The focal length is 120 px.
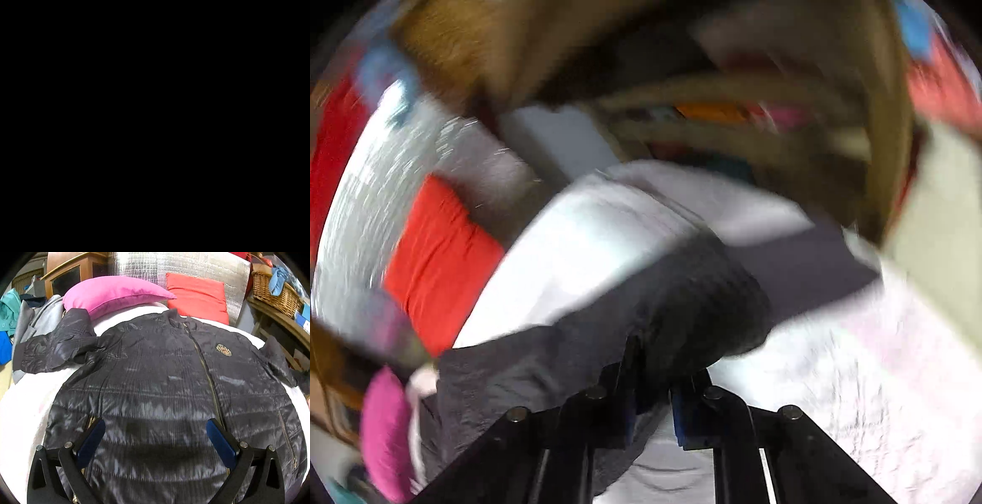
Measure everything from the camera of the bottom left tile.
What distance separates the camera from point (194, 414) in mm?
141

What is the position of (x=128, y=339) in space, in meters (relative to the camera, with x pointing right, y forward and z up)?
(-0.064, 0.266, 0.108)

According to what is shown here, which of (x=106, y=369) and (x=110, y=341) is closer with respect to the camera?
(x=106, y=369)

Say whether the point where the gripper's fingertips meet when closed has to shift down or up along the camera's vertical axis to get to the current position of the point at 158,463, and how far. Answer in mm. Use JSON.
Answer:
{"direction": "down", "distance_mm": 48}

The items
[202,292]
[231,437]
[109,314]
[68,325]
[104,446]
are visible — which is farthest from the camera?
[202,292]

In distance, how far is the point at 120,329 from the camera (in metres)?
0.30

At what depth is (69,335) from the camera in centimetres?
18.7

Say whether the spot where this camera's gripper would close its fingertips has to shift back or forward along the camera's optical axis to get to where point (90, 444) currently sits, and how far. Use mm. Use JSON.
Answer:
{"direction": "back", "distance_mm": 58}

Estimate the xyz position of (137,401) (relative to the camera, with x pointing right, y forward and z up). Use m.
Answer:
(-0.022, 0.150, -0.022)

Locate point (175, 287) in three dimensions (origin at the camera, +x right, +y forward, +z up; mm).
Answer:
(124, 548, 595)

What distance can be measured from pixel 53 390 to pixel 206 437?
0.27m

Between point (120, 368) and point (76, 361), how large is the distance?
91 mm

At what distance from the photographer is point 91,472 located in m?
0.09

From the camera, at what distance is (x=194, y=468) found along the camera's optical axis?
0.321 feet

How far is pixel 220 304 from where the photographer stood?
53.8 centimetres

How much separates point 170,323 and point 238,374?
266 millimetres

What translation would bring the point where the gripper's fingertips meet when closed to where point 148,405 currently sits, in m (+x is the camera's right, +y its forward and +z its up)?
(-0.008, 0.017, 0.009)

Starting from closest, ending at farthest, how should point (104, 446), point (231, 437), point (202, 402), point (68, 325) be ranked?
point (231, 437) < point (104, 446) < point (202, 402) < point (68, 325)

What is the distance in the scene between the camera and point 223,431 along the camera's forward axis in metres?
0.08

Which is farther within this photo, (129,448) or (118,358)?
(118,358)

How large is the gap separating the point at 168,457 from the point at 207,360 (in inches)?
7.47

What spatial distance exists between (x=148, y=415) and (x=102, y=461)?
0.255 feet

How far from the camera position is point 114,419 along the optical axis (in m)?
0.13

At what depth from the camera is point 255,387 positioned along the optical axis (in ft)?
0.56

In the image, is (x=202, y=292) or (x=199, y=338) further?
(x=202, y=292)

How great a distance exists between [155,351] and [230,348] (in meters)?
0.21

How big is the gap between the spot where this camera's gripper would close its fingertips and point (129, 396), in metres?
0.04
